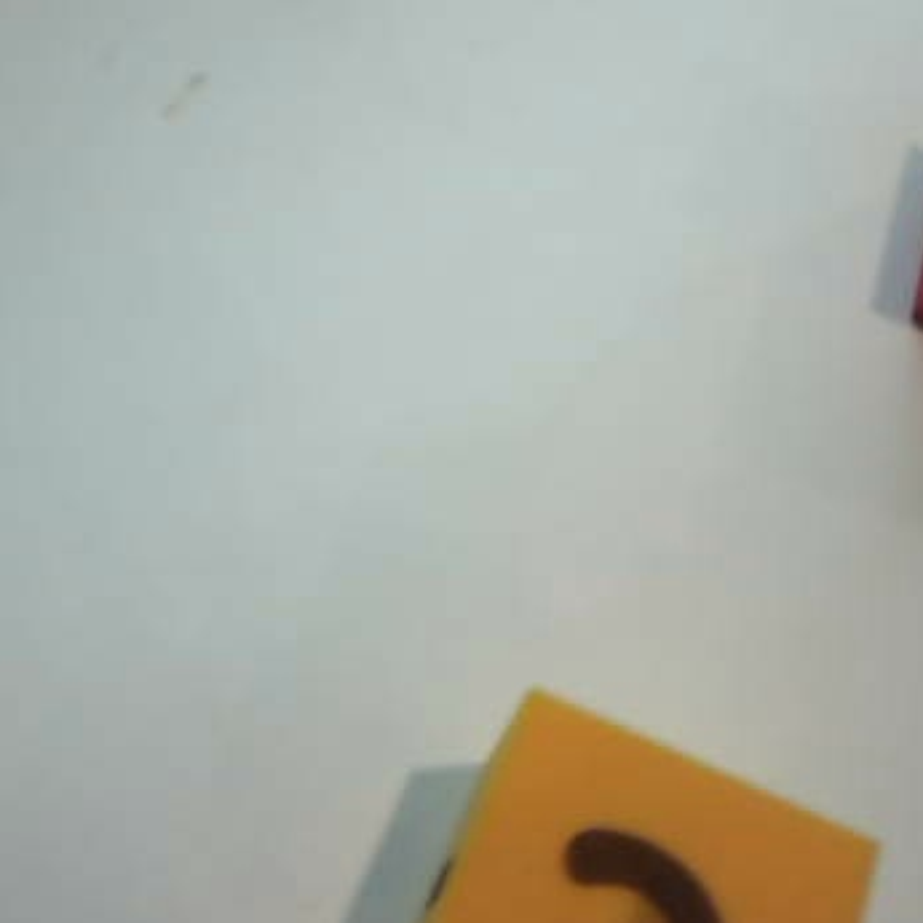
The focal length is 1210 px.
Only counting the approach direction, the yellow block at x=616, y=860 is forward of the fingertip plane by 3.6 centimetres.
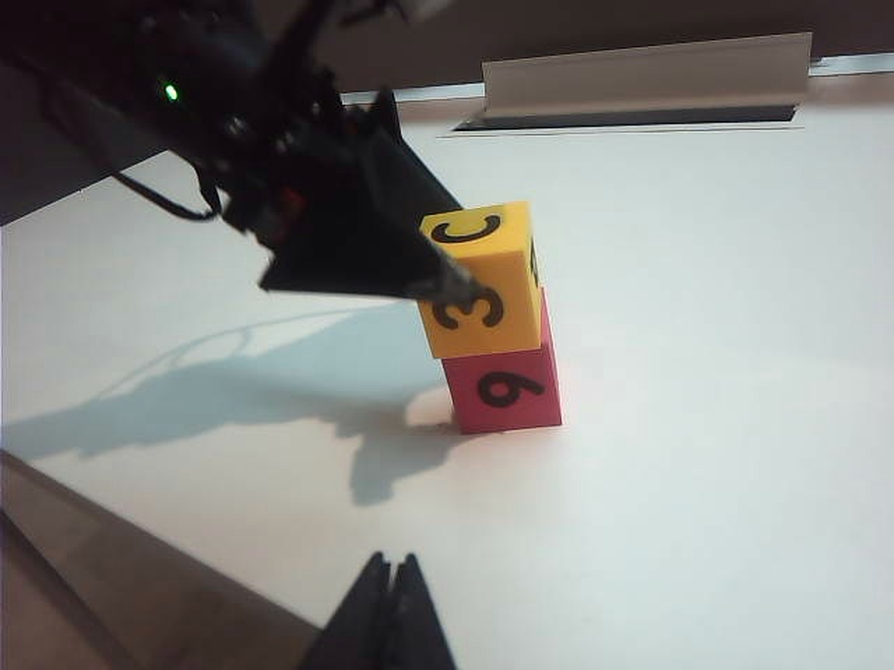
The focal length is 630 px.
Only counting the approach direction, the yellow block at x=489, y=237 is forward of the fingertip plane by 18.8 centimetres.
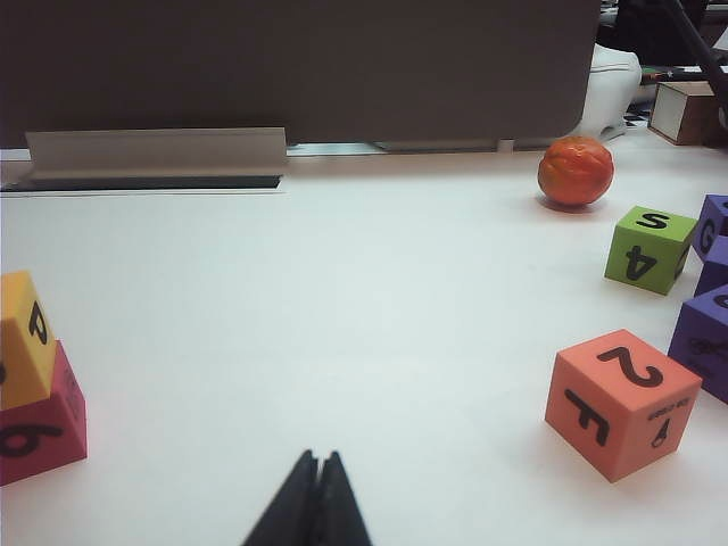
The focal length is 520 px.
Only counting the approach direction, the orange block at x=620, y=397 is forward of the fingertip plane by 12.4 centimetres.
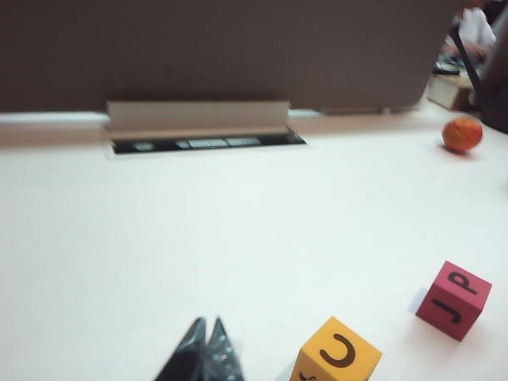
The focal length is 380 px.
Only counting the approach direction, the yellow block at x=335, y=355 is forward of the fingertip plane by 13.8 centimetres.
